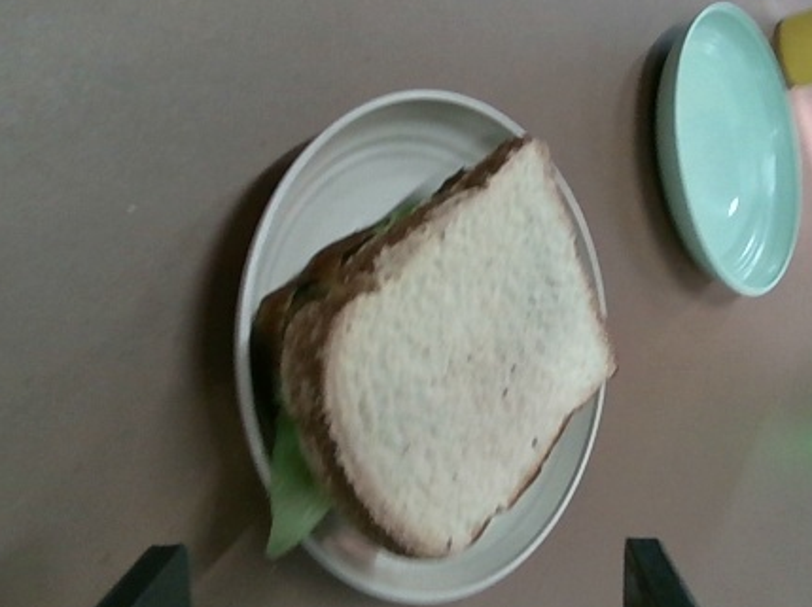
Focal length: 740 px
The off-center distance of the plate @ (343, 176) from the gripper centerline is 3 cm left.
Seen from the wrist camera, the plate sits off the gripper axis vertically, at 9 cm up.
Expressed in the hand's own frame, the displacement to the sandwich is 1 cm right, 3 cm up and 8 cm forward.
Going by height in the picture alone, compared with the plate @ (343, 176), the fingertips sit lower.
